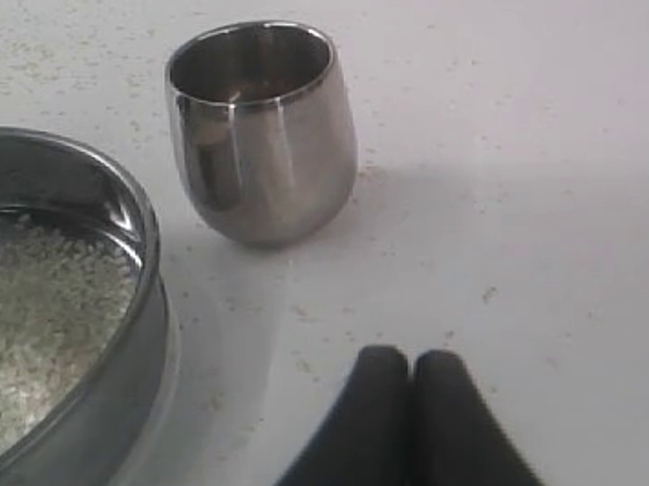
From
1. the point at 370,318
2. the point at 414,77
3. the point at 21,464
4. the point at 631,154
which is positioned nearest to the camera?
the point at 21,464

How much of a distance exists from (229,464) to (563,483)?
112 millimetres

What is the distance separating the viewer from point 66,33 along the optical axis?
57.7cm

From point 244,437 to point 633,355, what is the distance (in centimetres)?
14.3

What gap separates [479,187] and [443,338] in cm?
9.4

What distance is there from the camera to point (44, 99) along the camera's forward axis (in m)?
0.517

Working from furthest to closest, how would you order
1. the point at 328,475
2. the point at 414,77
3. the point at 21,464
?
the point at 414,77
the point at 21,464
the point at 328,475

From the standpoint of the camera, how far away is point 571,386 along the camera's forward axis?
31.9 centimetres

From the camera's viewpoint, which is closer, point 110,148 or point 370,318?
point 370,318

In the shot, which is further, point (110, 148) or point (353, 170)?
point (110, 148)

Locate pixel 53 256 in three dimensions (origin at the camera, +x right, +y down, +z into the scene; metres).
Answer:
(-0.112, 0.005, 0.392)

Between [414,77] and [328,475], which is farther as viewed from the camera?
[414,77]

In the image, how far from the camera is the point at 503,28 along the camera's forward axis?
521 mm

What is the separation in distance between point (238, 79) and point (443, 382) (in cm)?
31.1

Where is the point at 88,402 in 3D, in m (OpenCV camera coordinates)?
(-0.071, 0.048, 0.287)

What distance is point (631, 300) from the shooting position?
0.345m

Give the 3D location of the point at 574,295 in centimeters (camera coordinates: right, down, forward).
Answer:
(9.9, 2.1, 35.2)

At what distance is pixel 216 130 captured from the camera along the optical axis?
354 mm

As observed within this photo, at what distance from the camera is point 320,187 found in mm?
380

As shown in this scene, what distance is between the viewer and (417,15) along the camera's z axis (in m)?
0.545

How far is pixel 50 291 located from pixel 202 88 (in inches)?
4.07

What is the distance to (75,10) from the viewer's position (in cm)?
60.1

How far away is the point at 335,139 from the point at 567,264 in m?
0.109
